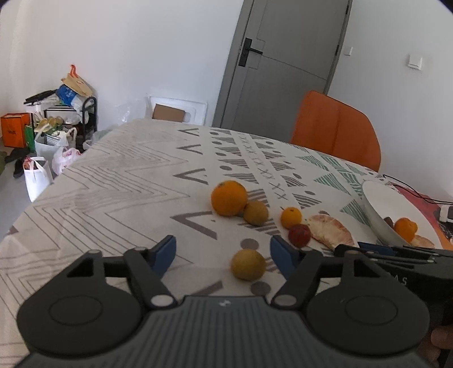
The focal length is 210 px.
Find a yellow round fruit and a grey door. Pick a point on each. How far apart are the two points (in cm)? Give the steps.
Yellow round fruit: at (248, 265), depth ≈ 15.4 cm
Grey door: at (283, 71), depth ≈ 142.3 cm
Difference across the image ≈ 108.2 cm
Depth difference = 142.3 - 15.4 = 126.9 cm
Total distance = sqrt(difference across the image^2 + depth difference^2) = sqrt(108.2^2 + 126.9^2) = 166.8 cm
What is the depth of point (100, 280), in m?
0.062
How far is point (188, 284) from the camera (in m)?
0.146
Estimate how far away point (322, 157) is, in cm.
47.4
